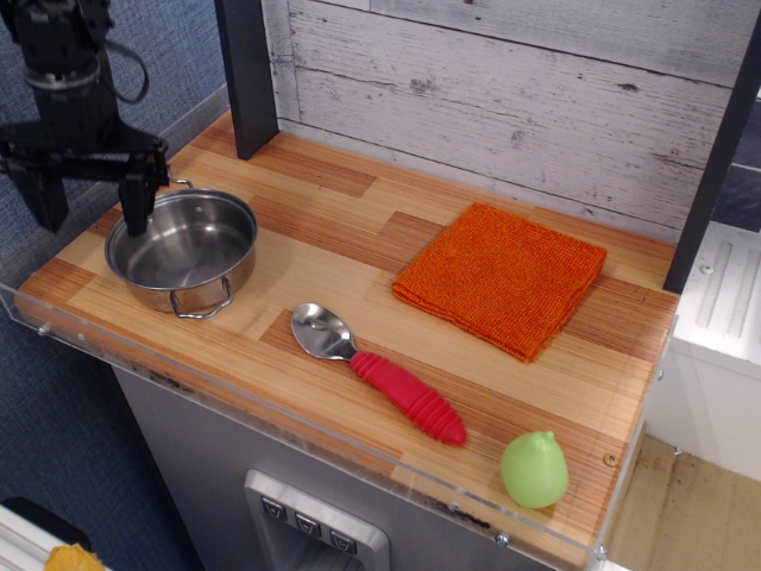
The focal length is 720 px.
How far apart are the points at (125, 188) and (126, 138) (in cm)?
2.9
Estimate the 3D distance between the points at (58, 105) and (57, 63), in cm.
2.6
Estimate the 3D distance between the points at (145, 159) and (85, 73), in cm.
6.1
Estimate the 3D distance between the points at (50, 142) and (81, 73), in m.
0.052
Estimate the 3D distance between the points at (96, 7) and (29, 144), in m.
0.092
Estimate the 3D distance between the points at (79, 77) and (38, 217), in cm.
10.8
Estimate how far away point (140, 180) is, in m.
0.430
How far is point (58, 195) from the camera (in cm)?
46.4
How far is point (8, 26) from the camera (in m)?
0.372
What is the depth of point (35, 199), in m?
0.440
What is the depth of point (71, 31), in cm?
36.9
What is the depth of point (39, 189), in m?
0.435
